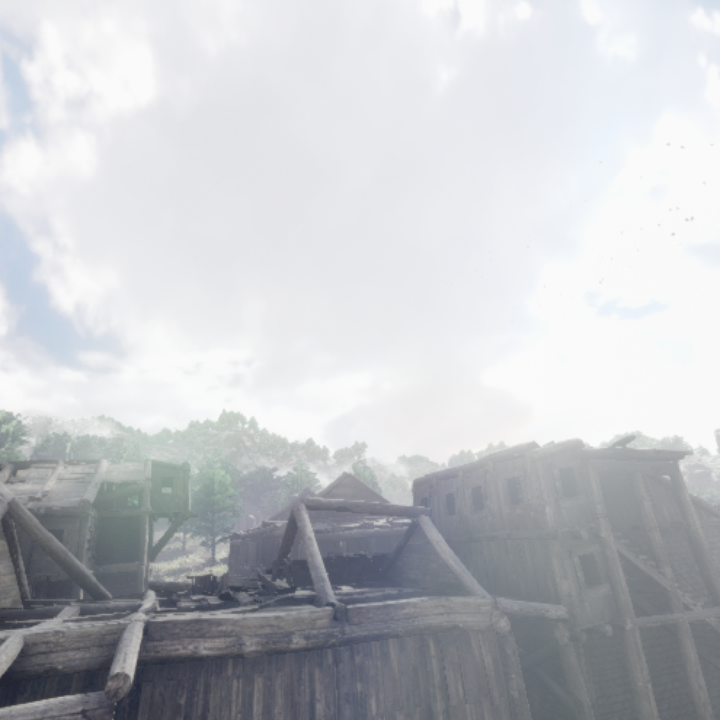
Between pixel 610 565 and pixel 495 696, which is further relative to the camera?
pixel 610 565

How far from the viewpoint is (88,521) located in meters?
21.9

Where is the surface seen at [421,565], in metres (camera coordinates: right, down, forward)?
(2.27, 7.81, 17.07)

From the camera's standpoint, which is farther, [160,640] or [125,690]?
[160,640]

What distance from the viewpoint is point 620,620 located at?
569 inches

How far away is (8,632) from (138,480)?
1623cm

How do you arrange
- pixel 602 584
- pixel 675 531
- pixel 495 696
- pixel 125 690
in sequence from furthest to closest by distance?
pixel 675 531 → pixel 602 584 → pixel 495 696 → pixel 125 690

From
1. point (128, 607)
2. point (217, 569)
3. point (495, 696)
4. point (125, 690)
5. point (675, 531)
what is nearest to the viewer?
point (125, 690)

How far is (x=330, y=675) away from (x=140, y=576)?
17.2m

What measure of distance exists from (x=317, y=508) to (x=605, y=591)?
9.94 metres

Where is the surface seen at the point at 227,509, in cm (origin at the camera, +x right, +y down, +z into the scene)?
(-1298, 1513, 4492)

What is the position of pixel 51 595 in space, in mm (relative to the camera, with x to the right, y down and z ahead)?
(-16232, 12642, 23897)

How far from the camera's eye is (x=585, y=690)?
12692mm

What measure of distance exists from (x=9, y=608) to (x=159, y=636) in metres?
7.93

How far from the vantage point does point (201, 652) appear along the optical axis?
10.2 metres

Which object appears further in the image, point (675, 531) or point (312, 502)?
point (675, 531)

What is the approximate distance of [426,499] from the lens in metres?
23.0

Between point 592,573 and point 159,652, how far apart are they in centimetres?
1327

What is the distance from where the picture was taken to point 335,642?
11.2 meters

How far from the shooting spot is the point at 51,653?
9410mm

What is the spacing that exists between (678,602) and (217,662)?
1496 centimetres

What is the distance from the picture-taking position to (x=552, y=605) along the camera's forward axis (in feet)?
44.2

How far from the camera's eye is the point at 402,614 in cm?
1201
